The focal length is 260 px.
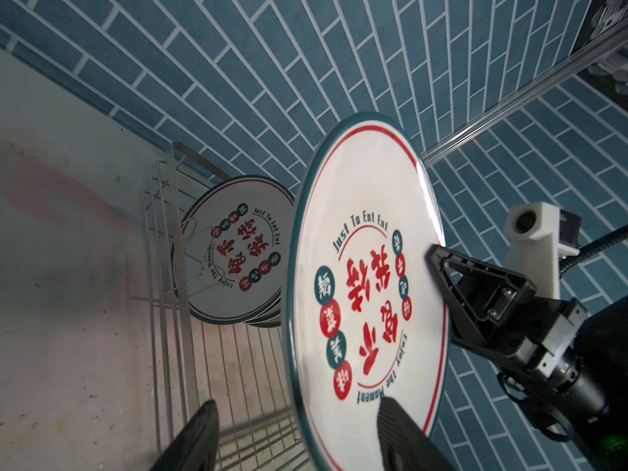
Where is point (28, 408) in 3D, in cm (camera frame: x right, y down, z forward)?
(-23.3, 13.1, 19.0)

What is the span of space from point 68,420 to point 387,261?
29.7 centimetres

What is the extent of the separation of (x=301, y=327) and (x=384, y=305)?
0.096 metres

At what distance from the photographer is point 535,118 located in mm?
755

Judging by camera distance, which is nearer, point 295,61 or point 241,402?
point 241,402

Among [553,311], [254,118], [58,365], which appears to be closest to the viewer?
[553,311]

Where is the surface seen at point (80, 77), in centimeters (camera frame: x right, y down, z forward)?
(-35.5, -22.3, 39.7)

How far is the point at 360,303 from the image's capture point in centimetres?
14.9

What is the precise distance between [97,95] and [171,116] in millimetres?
108

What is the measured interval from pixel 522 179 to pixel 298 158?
57.8 centimetres

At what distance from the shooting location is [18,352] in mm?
202

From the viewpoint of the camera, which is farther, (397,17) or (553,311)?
(397,17)

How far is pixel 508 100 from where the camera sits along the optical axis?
77.1 centimetres

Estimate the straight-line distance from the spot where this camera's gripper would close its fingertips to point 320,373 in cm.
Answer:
1.9

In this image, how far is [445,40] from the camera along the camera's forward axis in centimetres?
57.3

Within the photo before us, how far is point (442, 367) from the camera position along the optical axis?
8.17 inches

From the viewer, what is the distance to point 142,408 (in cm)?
25.7

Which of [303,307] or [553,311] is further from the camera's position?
[553,311]

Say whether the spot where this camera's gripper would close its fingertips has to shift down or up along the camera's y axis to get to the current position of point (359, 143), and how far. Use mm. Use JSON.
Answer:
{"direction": "up", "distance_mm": 102}

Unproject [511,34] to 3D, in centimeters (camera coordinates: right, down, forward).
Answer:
(41.2, -39.1, 62.0)

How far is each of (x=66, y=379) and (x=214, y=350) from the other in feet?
0.583

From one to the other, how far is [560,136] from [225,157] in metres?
0.820

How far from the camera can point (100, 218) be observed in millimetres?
327

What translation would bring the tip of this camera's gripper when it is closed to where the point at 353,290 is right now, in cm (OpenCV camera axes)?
(2.7, -2.9, 5.4)

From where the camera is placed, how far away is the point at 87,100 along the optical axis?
0.421 metres

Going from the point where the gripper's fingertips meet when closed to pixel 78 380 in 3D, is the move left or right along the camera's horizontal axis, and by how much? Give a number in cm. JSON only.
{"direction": "left", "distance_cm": 21.7}

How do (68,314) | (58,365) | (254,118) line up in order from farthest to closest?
1. (254,118)
2. (68,314)
3. (58,365)
